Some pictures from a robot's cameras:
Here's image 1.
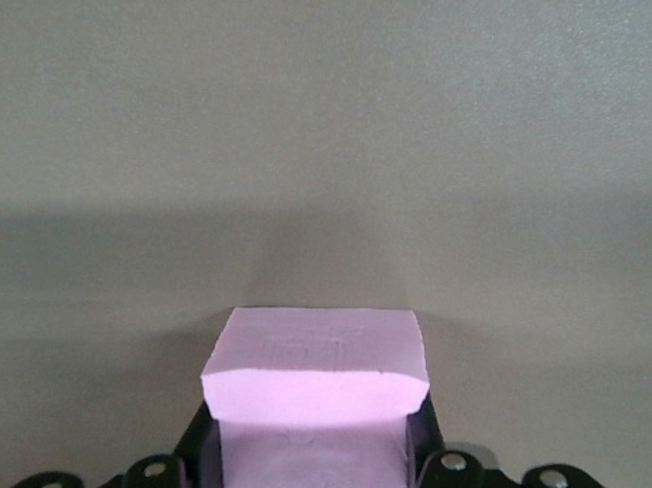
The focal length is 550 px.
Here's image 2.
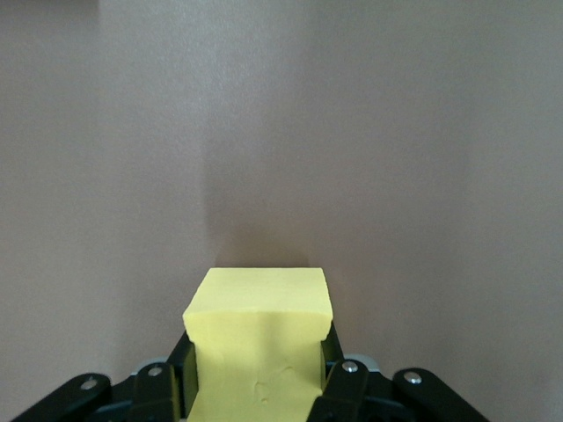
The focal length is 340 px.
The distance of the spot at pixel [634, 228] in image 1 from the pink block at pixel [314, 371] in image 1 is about 0.127 meters.
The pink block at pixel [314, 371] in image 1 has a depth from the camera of 0.132 meters.
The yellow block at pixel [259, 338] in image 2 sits 0.134 meters from the camera.
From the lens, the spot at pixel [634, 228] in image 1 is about 0.185 meters away.
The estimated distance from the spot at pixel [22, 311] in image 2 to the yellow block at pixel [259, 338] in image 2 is 0.156 meters.
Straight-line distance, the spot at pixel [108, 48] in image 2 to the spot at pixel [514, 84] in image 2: 0.218 meters.
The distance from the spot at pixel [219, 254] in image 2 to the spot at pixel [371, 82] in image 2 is 0.126 meters.
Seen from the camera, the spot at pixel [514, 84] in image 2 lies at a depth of 0.181 meters.
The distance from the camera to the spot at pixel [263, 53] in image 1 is 0.181 meters.
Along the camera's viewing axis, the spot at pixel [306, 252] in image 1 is 0.192 meters out.
